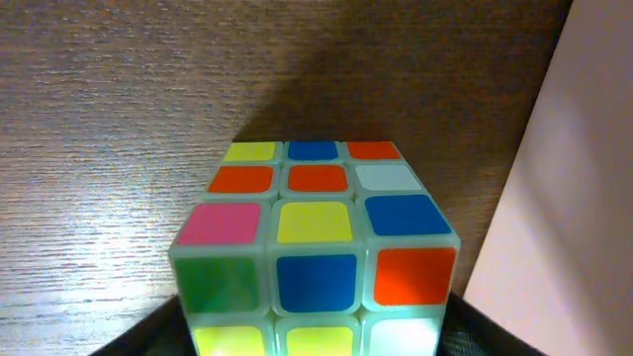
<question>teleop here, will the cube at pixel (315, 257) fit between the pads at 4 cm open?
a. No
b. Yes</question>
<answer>b.</answer>
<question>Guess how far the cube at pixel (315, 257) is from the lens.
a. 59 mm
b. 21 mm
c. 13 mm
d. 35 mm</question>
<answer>a.</answer>
